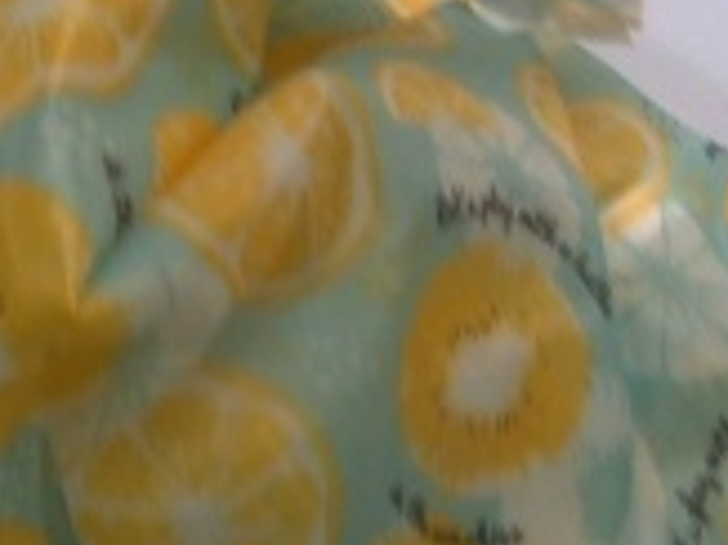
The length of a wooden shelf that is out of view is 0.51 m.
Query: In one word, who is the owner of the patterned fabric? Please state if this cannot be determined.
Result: Unknown
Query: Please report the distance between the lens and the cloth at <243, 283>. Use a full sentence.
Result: The cloth at <243, 283> appears at a camera distance of 14.7 cm.
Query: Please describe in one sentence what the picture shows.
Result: The picture is a blurry close-up of rumpled pale green fabric printed with yellow and orange fruit slices and dark script.
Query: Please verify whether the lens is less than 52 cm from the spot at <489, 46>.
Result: yep
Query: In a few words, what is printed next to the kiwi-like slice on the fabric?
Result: Dark cursive-style lettering
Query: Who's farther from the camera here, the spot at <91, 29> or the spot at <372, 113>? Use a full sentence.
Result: Of the spot at <91, 29> and the spot at <372, 113>, the one sitting further away is the spot at <372, 113>.
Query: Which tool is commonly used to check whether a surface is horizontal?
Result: A spirit level
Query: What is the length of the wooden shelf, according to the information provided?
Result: 0.51 m
